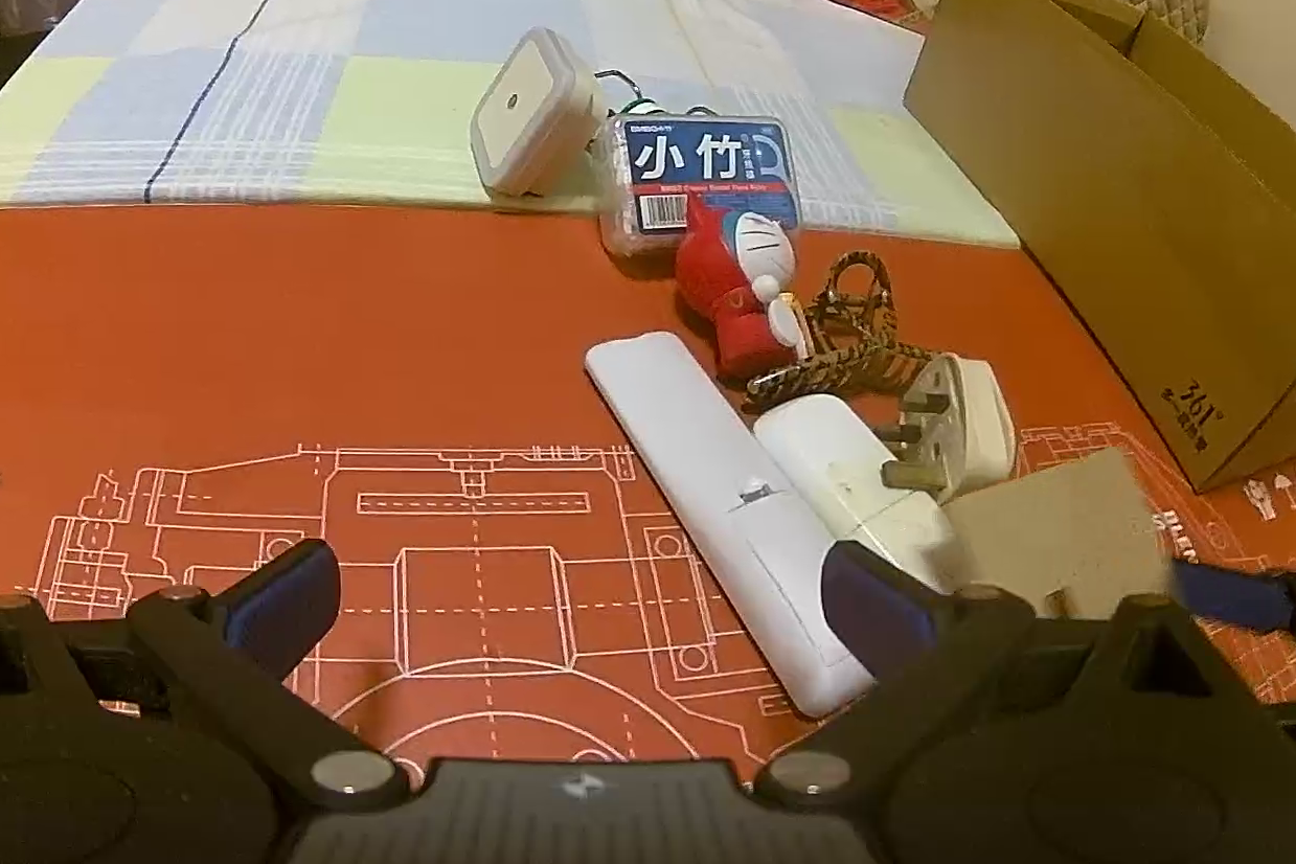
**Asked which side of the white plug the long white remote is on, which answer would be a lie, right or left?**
right

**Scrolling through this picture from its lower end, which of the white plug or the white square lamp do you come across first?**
the white plug

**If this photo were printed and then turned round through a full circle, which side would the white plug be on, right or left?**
right

